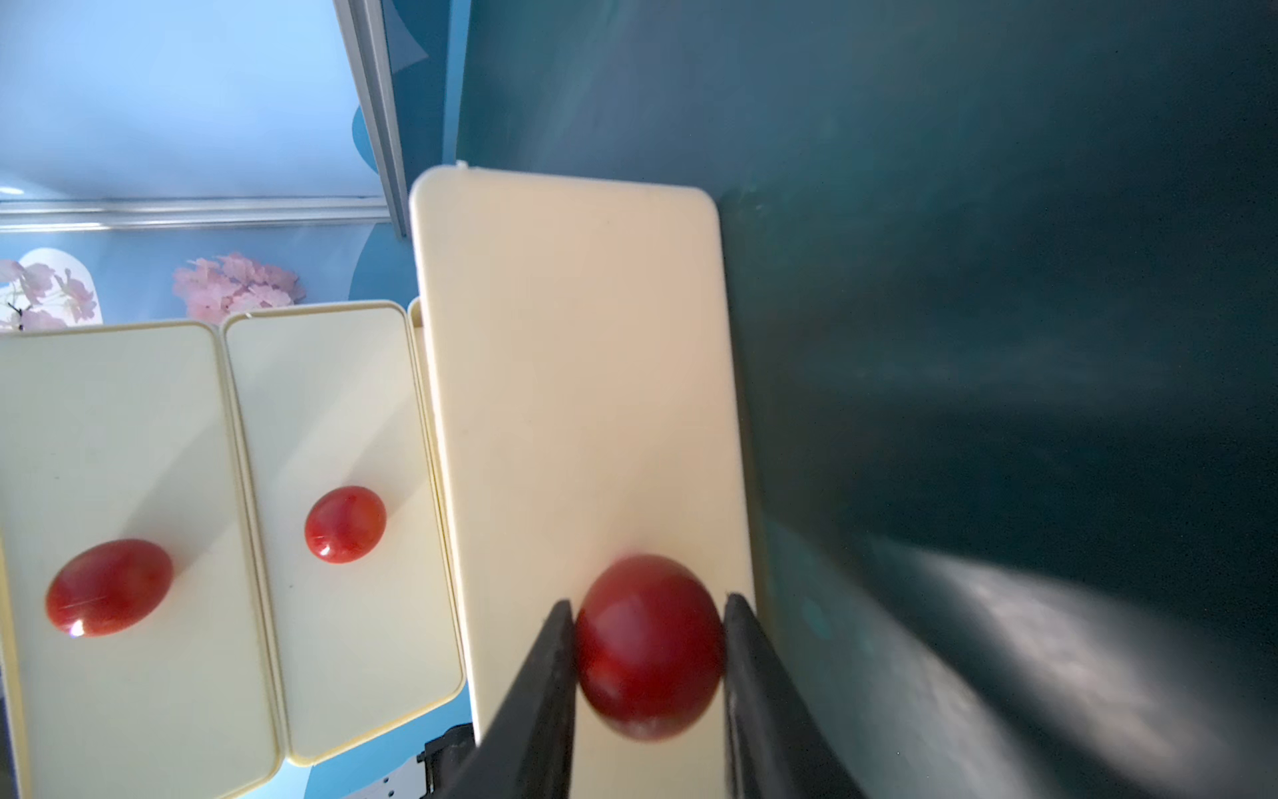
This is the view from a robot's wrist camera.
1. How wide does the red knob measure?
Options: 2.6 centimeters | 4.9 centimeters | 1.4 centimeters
2.6 centimeters
